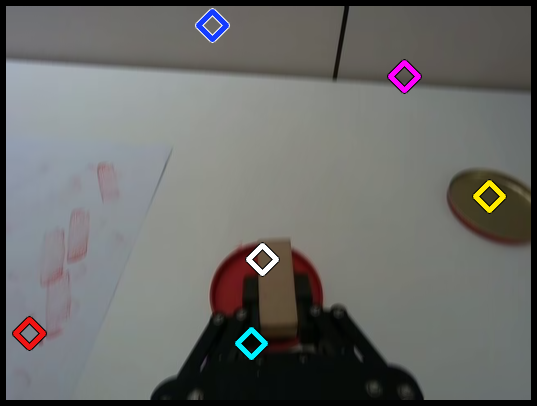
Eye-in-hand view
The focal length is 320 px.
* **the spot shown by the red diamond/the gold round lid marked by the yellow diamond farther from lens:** the gold round lid marked by the yellow diamond
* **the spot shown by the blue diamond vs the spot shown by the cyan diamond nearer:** the spot shown by the cyan diamond
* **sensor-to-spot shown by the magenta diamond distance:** 33 cm
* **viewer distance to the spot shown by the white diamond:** 17 cm
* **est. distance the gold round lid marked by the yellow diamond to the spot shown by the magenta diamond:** 16 cm
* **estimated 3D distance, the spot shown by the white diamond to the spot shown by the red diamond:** 14 cm
